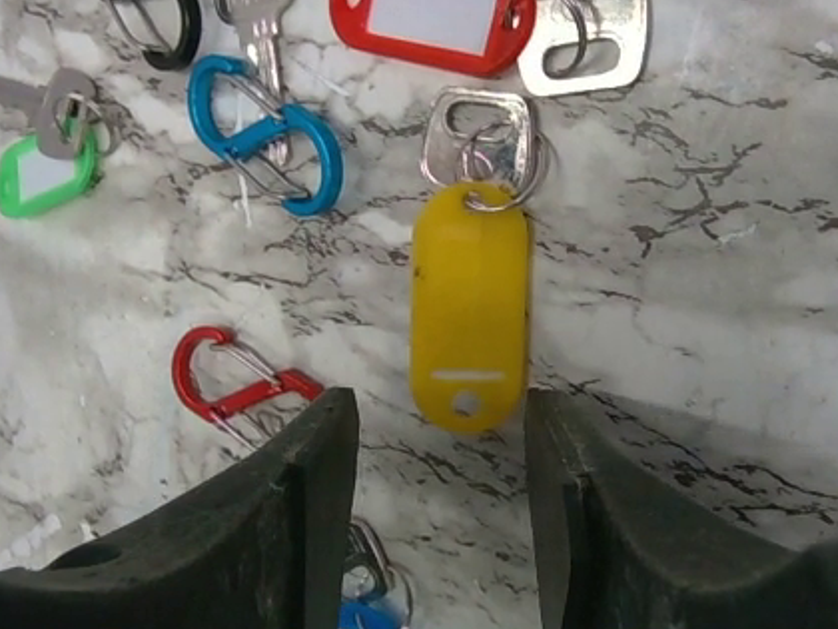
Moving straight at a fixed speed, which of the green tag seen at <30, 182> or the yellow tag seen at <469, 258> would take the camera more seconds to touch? the green tag
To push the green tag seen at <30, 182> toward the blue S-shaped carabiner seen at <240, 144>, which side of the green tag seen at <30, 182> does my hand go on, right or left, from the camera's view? left
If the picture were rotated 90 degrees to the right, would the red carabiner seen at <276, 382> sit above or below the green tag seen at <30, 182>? below
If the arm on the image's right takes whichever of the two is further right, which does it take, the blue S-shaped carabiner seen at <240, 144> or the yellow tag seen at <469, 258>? the yellow tag
